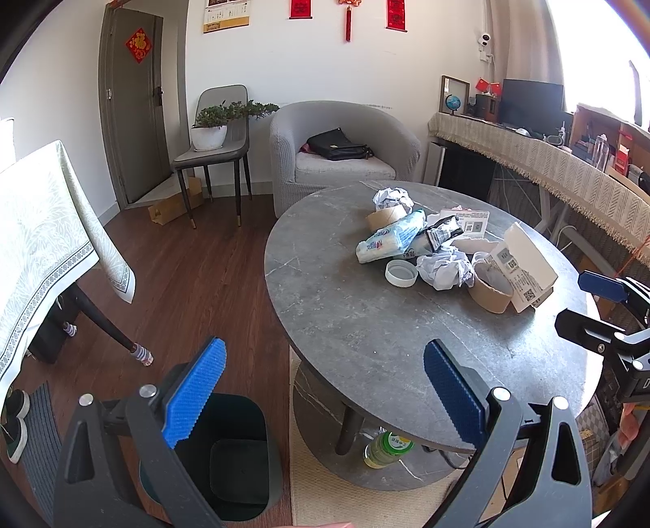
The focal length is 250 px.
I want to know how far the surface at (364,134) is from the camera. 127.6 cm
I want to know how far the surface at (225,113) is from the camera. 101.7 cm
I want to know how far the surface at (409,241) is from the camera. 21.3 cm
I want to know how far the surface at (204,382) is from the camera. 8.5 cm
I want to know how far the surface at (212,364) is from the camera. 9.3 cm
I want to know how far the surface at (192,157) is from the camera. 110.7 cm
